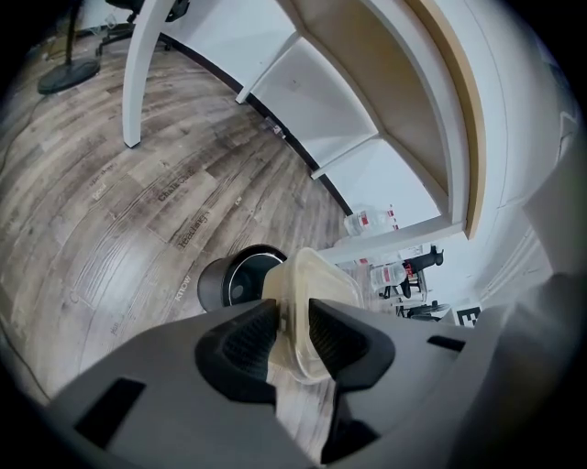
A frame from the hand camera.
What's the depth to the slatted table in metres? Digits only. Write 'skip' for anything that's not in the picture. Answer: skip
Where in the image can you see the bin? Write 'skip' for anything that's not in the picture. Answer: [233, 277]
